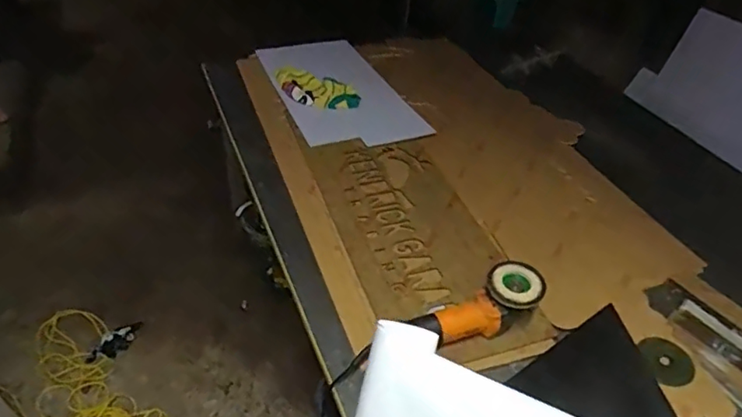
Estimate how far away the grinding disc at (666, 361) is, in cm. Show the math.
Opposite edges: (654, 336), (683, 386)
Actual size: about 9.9 cm
Apparent size = sqrt((683 - 654)^2 + (386 - 336)^2) = 58 px
Focal length: about 570 px
Depth = focal length * actual size / apparent size = 570 * 9.9 / 58 = 97.3 cm
